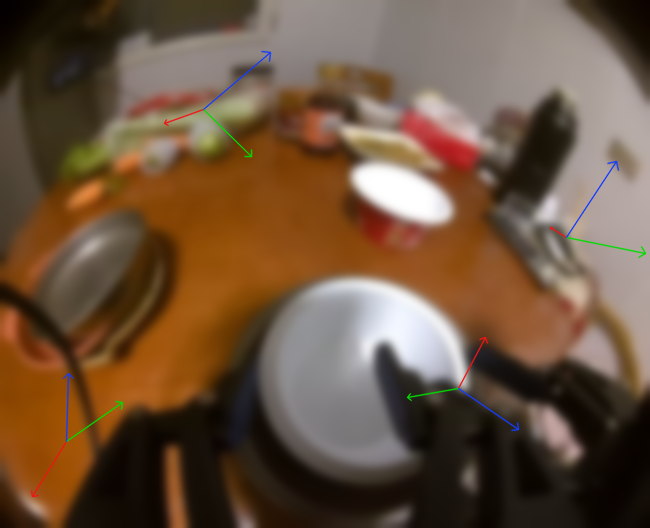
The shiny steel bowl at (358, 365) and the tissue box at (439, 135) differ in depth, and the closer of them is the shiny steel bowl.
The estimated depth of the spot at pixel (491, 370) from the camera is 0.11 meters.
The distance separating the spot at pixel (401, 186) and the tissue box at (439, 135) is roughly 0.27 meters.
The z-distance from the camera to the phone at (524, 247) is 0.28 meters.
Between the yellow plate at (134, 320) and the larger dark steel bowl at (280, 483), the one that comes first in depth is the larger dark steel bowl.
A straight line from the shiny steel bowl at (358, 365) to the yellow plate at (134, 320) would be 0.15 meters long.
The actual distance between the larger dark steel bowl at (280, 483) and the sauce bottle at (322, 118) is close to 0.39 meters.
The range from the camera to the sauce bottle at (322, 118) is 0.30 meters.
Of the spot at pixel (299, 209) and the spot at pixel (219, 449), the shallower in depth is the spot at pixel (219, 449).
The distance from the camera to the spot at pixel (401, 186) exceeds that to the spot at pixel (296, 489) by 0.18 meters.
